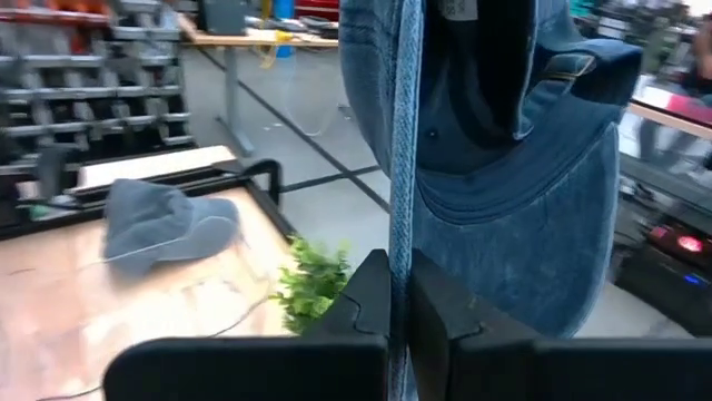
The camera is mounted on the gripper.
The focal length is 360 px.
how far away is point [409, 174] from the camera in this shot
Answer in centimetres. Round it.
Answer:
9 centimetres
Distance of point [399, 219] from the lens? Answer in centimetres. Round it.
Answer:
9 centimetres
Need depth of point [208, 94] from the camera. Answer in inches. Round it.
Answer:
127 inches
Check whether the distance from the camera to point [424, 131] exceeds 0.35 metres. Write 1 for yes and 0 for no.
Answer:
0
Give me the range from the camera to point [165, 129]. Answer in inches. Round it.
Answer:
84 inches
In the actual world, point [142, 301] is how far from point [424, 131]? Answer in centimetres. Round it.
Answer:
50 centimetres
